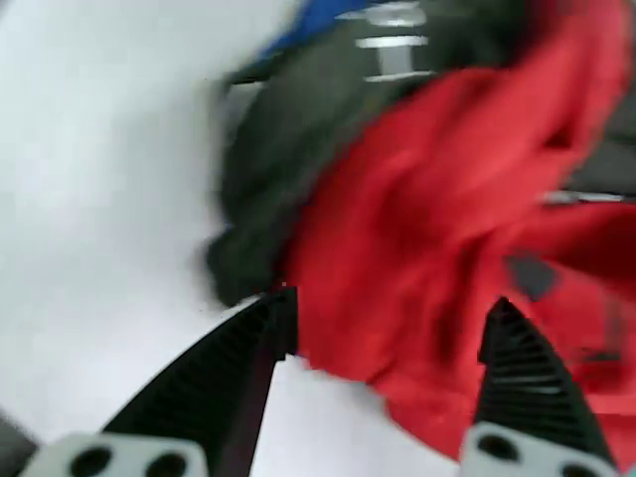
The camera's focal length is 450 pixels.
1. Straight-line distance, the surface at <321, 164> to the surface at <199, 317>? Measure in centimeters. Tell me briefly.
approx 16.5cm
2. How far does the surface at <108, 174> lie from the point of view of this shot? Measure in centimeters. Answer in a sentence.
The camera is 26.7cm from the surface at <108, 174>.
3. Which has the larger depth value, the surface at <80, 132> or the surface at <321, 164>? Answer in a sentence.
That would be the surface at <80, 132>.
